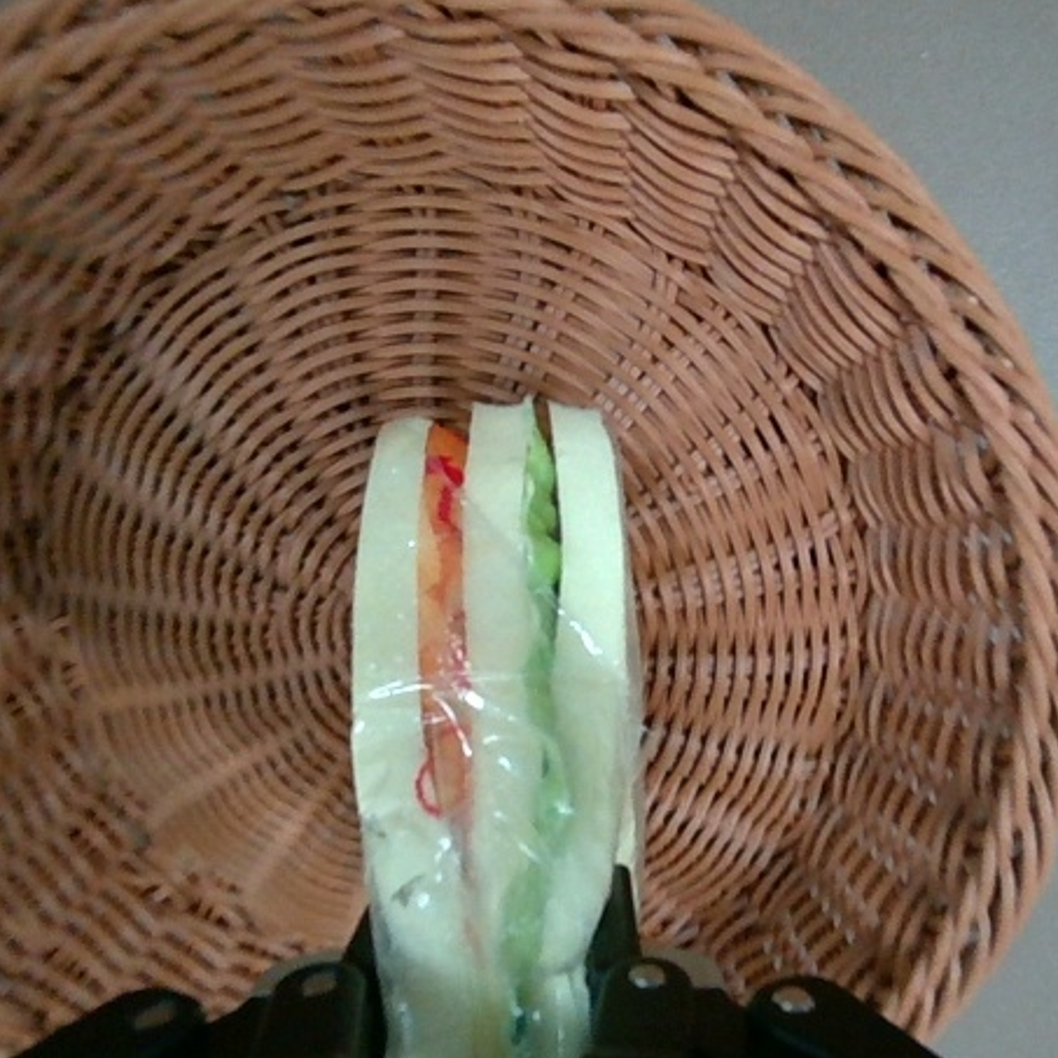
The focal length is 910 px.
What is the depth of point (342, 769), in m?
0.24
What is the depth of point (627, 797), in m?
0.14
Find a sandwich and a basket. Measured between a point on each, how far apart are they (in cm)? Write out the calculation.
Sandwich: at (493, 627), depth ≈ 14.0 cm
Basket: at (204, 230), depth ≈ 21.4 cm
Gap in the image plane ≈ 11.9 cm
Depth gap = 21.4 - 14.0 = 7.4 cm
Total distance = sqrt(gap in the image plane^2 + depth gap^2) = sqrt(11.9^2 + 7.4^2) = 14.0 cm
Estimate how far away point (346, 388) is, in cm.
21.9
